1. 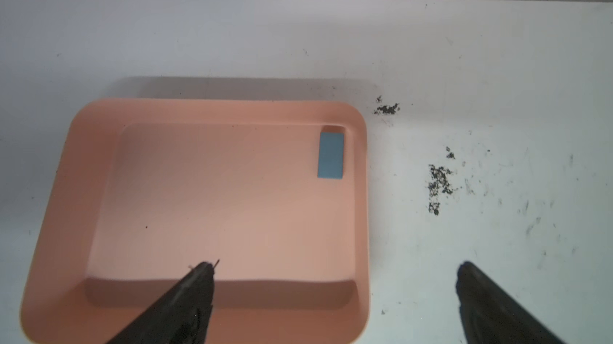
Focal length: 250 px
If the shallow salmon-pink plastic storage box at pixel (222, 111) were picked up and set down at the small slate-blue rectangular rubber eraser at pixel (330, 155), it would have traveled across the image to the right.
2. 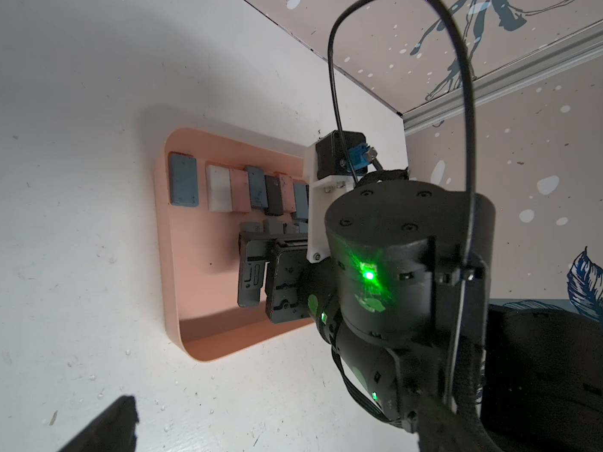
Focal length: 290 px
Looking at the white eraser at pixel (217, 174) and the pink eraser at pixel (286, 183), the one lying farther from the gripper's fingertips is the pink eraser.
